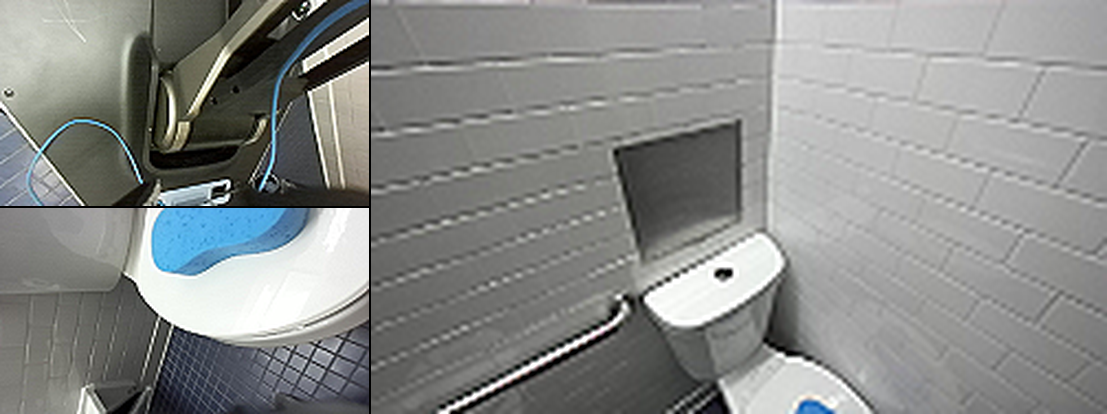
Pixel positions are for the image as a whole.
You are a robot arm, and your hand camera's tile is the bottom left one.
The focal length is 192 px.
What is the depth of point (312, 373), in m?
0.60
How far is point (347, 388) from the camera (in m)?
0.54
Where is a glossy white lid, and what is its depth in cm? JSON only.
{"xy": [264, 300], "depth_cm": 26.9}
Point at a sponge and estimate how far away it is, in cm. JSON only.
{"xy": [220, 235], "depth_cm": 25.9}
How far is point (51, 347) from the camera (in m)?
0.74
